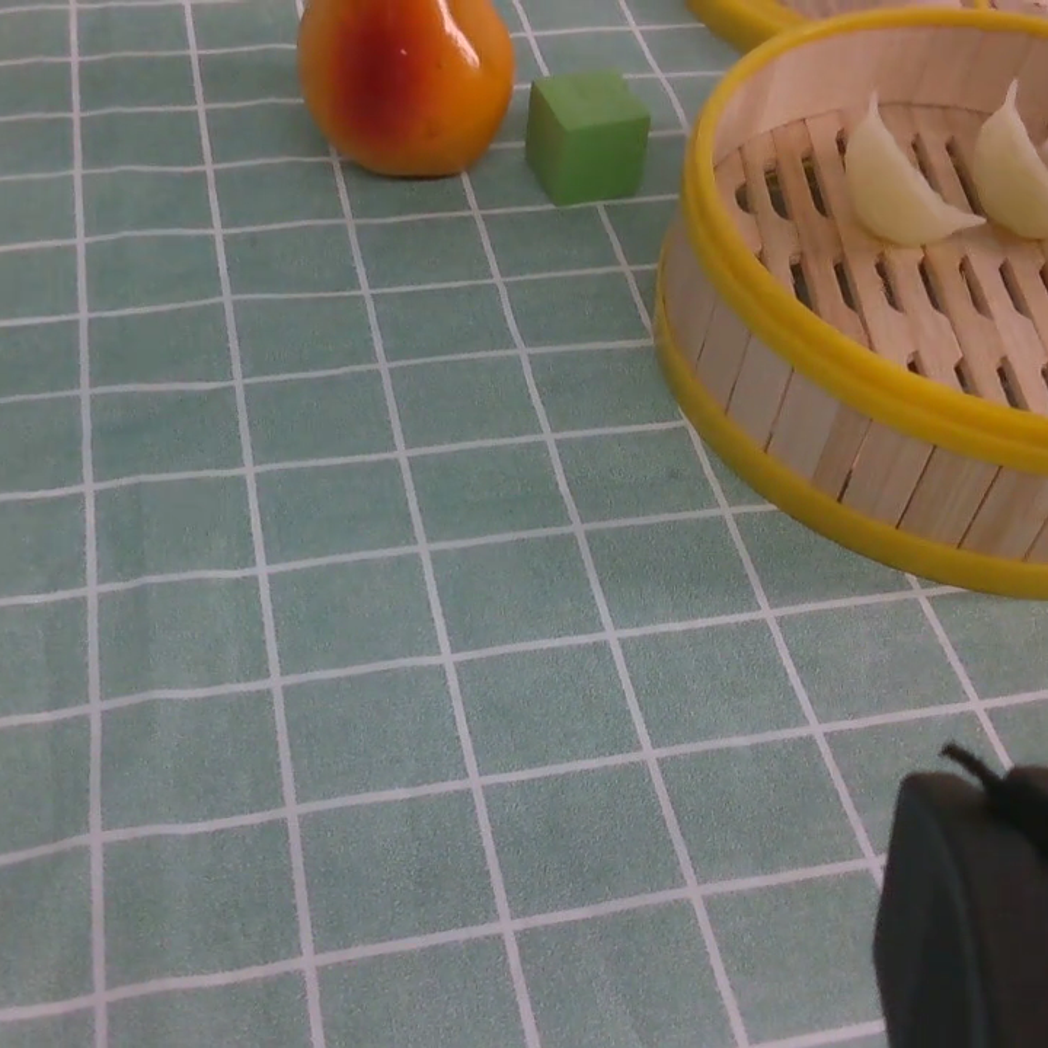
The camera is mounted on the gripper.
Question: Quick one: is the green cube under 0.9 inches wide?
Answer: no

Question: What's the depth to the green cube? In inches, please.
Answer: around 19 inches

